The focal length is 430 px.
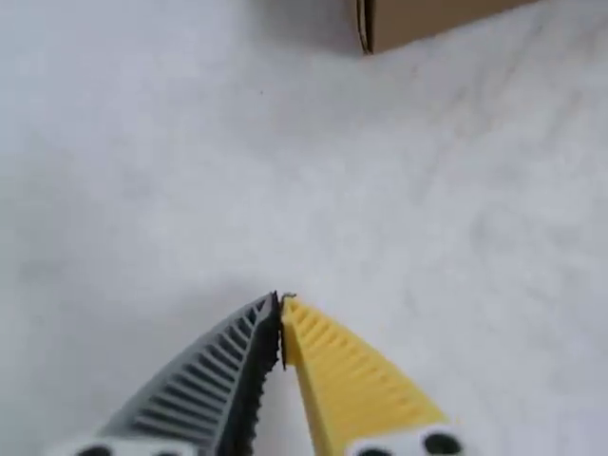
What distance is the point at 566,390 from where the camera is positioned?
0.152 meters

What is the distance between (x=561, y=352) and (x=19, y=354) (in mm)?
213

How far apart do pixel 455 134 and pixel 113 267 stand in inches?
5.88

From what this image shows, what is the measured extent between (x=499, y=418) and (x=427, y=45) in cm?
14.8

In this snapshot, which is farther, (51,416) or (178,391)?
(51,416)

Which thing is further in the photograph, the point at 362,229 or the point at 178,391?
the point at 362,229

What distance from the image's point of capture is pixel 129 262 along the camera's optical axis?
176mm

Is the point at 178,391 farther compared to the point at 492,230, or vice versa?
the point at 492,230

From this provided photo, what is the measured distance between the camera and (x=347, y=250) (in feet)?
0.559

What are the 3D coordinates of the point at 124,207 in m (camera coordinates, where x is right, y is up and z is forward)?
(-0.077, 0.010, 0.184)

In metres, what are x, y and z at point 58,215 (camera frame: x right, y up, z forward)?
(-0.107, 0.007, 0.187)

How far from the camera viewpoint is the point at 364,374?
0.101m

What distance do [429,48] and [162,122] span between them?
118 millimetres

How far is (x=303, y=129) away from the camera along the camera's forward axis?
0.593 ft

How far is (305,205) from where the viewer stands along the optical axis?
0.175 meters

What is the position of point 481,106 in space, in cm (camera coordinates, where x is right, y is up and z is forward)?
(7.1, 5.0, 17.5)

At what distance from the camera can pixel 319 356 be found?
0.107 meters

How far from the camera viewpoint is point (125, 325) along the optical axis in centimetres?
17.6

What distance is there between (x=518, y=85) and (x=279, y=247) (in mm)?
117

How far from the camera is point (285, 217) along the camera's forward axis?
175 millimetres

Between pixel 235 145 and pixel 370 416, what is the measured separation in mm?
128
